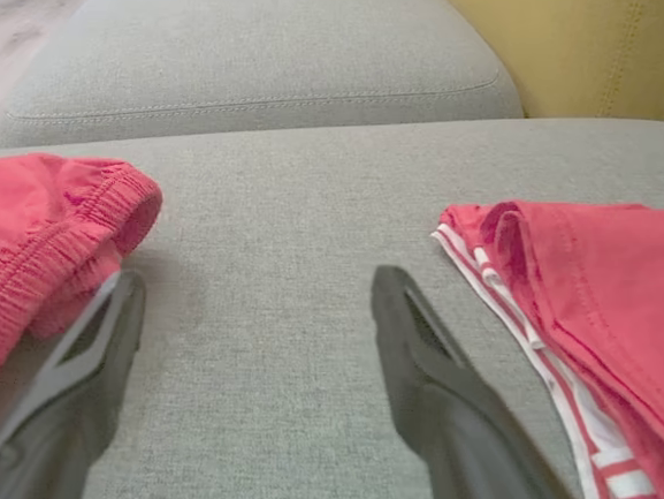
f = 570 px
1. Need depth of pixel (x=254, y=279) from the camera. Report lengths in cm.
Approx. 26.0 centimetres
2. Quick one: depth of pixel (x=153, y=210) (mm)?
Approx. 248 millimetres
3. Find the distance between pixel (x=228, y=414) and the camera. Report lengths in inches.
Approx. 8.0 inches
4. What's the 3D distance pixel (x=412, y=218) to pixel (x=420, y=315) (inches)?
Approx. 8.4 inches
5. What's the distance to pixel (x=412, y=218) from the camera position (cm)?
Approx. 30.7 centimetres
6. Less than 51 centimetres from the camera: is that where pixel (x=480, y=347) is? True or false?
True
